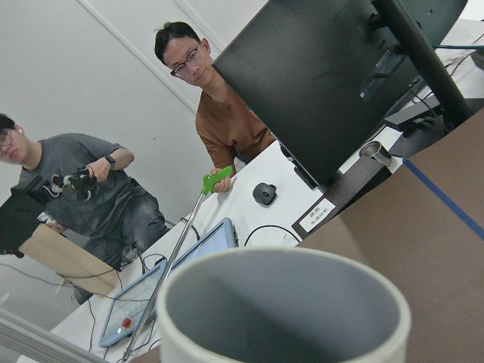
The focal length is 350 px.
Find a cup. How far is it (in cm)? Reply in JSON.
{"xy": [265, 304], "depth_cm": 15.7}
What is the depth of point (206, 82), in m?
1.18
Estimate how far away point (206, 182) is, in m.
1.20
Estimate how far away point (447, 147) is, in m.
0.59
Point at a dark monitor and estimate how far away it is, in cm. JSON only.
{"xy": [303, 64], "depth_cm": 56.6}
